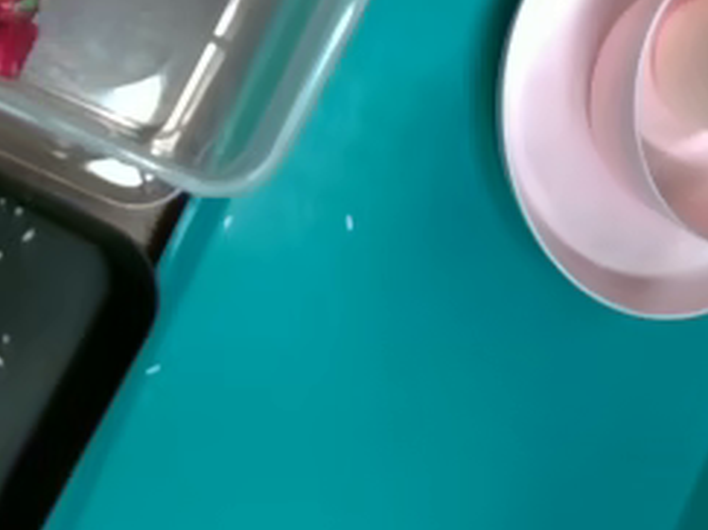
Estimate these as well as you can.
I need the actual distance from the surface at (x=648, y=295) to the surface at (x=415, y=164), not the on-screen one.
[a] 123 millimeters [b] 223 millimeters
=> a
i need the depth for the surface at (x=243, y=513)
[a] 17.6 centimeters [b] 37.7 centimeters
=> b
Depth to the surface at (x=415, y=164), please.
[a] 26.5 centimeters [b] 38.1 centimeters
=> b
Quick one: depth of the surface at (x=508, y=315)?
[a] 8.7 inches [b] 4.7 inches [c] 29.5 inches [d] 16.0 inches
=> d
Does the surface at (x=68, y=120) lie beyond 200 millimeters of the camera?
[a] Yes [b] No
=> a
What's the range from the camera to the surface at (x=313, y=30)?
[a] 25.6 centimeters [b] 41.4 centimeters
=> a
